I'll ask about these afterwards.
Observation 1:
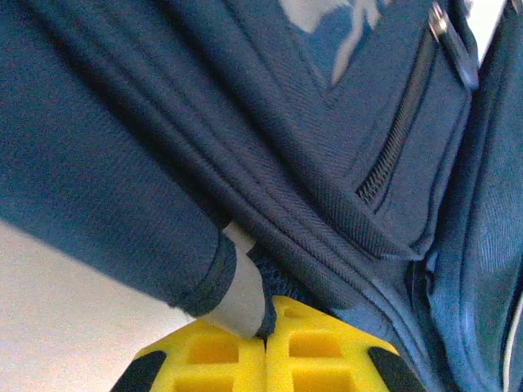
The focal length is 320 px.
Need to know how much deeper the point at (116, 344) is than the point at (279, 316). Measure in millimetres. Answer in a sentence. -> It's 47 mm farther away.
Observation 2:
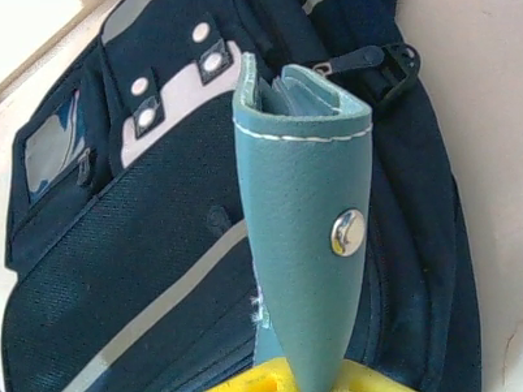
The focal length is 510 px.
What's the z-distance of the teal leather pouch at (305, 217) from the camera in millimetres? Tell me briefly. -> 64 mm from the camera.
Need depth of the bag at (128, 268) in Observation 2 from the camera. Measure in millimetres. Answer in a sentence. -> I'd estimate 293 mm.
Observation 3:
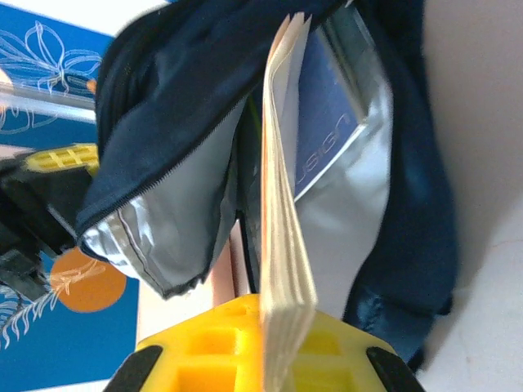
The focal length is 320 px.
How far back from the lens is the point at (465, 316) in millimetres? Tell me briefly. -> About 215 mm.
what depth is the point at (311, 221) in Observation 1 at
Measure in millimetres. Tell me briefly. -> Estimated at 121 mm.
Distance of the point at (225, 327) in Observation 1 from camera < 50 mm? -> No
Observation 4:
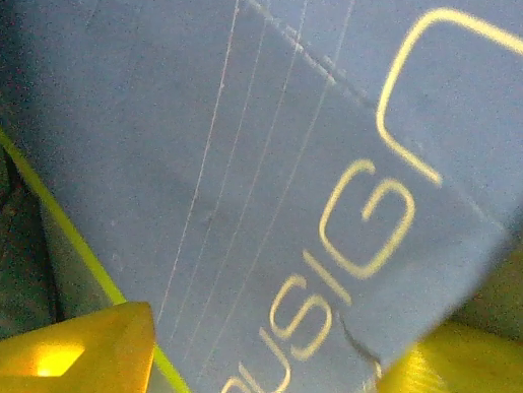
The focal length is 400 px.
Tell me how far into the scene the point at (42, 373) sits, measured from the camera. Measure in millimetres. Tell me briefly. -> Roughly 75 mm.
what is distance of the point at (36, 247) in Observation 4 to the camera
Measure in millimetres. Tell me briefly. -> 225 mm from the camera.
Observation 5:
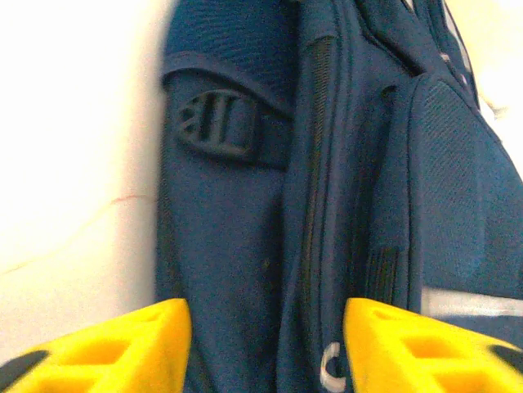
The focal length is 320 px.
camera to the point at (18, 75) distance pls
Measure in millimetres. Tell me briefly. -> Roughly 140 mm.
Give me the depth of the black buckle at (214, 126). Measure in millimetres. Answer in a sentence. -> It's roughly 162 mm from the lens.
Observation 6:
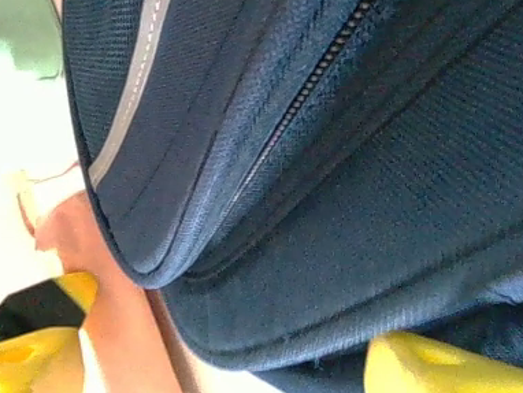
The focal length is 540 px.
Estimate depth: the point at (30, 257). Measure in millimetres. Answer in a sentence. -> The point at (30, 257) sits about 696 mm away.
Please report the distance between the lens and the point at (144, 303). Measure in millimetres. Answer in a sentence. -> I'd say 422 mm.
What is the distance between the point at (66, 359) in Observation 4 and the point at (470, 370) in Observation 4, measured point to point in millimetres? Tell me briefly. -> Straight line: 70 mm.
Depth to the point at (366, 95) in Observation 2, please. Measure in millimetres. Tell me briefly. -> Roughly 258 mm from the viewpoint.
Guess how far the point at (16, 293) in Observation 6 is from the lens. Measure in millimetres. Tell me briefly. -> Estimated at 355 mm.
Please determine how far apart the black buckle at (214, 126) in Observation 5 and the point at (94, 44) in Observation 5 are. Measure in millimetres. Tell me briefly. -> Best guess: 74 mm.
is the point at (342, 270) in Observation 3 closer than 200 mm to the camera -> No
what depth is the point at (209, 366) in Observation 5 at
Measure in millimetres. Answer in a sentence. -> It's 138 mm away.
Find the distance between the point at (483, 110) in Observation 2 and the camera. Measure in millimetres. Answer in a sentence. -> I'd estimate 306 mm.
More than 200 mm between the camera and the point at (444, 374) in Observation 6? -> No
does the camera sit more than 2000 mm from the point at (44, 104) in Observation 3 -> No
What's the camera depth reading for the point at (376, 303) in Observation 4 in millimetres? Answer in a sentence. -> The point at (376, 303) in Observation 4 sits about 88 mm away.
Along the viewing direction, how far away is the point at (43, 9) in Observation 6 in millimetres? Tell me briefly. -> 440 mm, roughly.
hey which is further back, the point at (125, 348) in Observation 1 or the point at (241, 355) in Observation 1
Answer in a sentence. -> The point at (125, 348) in Observation 1, it's more distant.
